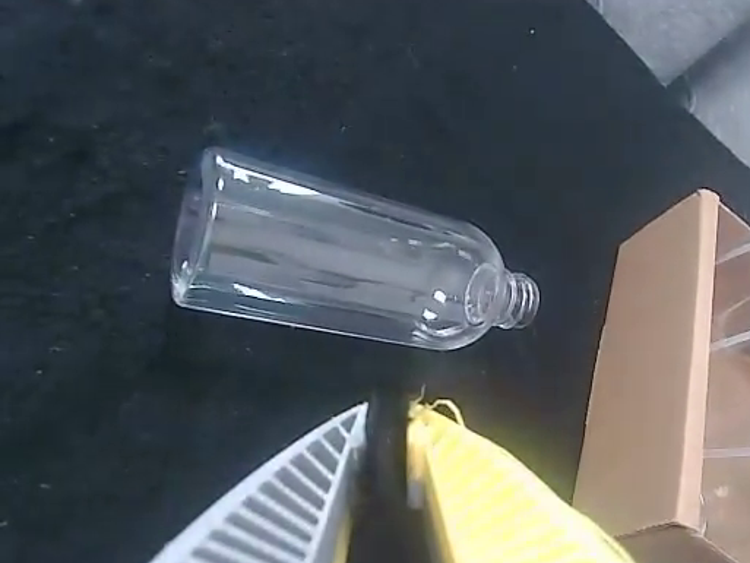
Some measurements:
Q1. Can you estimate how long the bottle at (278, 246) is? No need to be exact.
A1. The object referred to as the bottle at (278, 246) is roughly 114 millimeters long.

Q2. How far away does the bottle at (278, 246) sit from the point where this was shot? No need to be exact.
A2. The bottle at (278, 246) has a depth from the camera of 176 millimeters.

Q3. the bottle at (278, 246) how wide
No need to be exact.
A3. A gripper closing on the bottle at (278, 246) needs an opening of about 43 millimeters.

